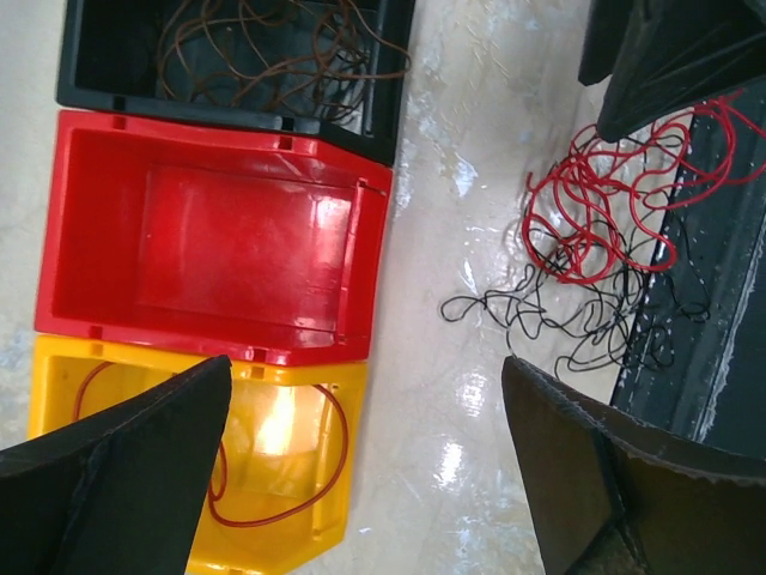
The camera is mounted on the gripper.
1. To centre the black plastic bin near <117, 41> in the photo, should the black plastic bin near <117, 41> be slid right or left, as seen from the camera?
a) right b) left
a) right
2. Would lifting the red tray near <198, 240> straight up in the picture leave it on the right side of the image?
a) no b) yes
a) no
